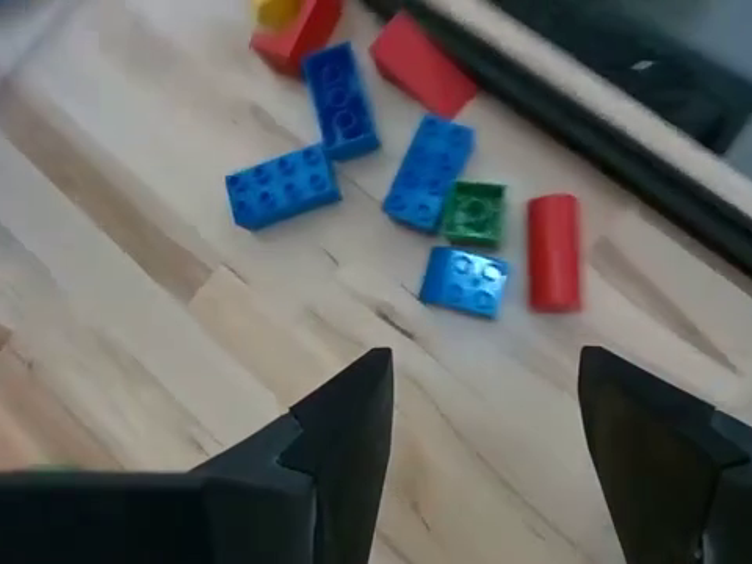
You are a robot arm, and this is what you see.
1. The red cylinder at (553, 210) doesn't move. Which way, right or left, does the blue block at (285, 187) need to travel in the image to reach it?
right
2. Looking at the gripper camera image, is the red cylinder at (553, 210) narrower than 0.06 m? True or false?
True
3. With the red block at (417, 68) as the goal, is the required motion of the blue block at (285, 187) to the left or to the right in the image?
right
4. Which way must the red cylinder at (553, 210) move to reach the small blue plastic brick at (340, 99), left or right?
left
